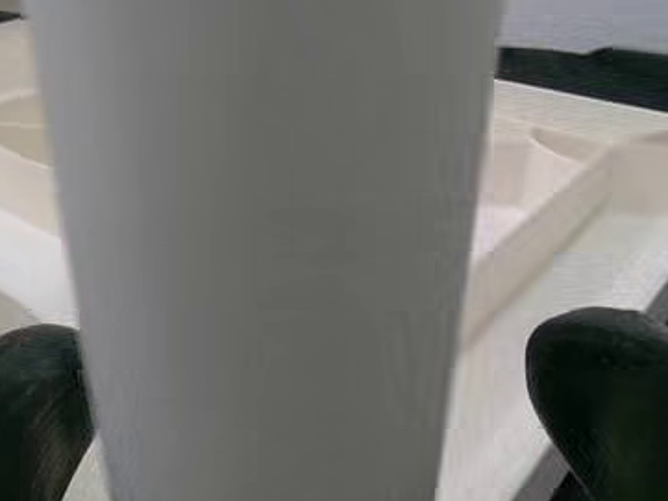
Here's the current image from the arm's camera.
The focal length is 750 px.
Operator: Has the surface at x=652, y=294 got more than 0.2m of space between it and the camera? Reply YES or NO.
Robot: YES
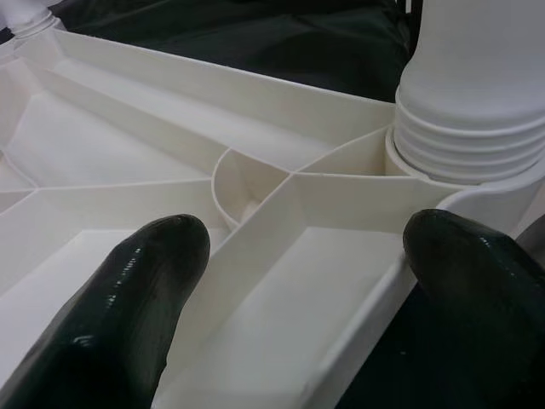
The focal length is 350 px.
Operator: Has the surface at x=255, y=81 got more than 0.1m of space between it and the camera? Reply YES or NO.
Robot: YES
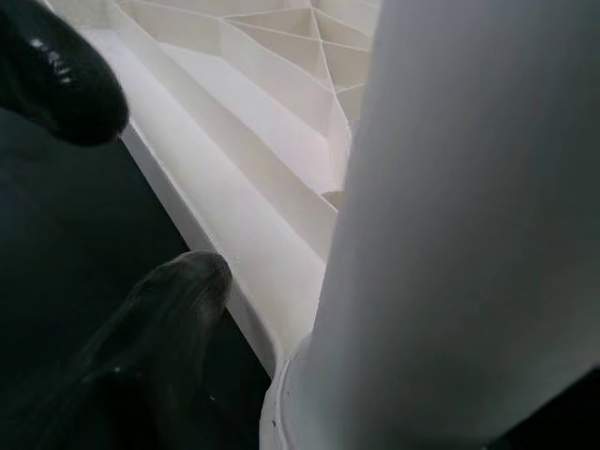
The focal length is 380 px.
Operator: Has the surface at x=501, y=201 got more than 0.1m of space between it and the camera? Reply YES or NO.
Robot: NO
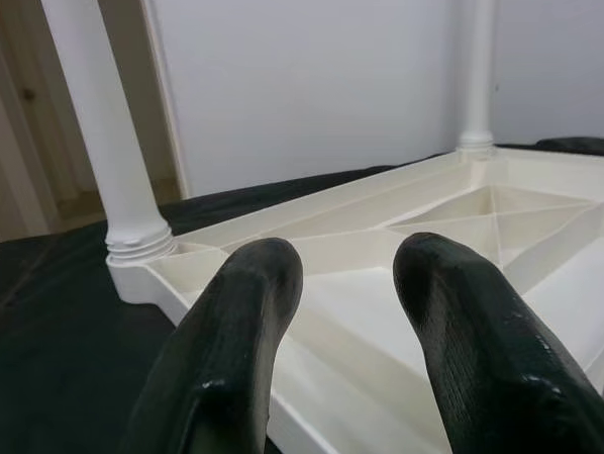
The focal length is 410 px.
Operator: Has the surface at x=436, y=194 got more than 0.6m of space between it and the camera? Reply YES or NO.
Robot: NO
